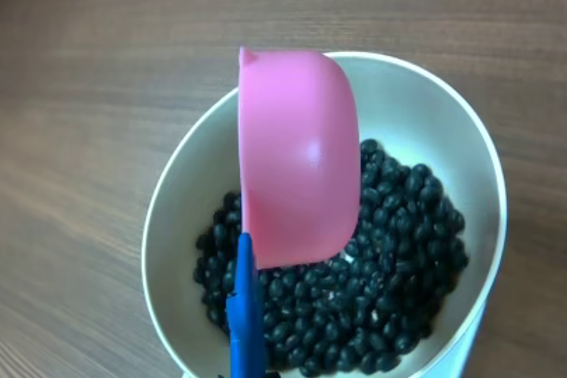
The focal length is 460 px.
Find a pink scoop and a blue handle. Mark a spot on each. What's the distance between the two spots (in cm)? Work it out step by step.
Pink scoop: pixel (298, 122), depth ≈ 12.5 cm
Blue handle: pixel (244, 301), depth ≈ 9.3 cm
Gap in the image plane ≈ 4.7 cm
Depth gap = 12.5 − 9.3 = 3.2 cm
Total distance = √(gap in the image plane² + depth gap²) = √(4.7² + 3.2²) = 5.7 cm
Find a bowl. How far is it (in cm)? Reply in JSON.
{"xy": [417, 115], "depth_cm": 21.4}
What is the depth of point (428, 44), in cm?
30.9
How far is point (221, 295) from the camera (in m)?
0.25
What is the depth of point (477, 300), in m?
0.15
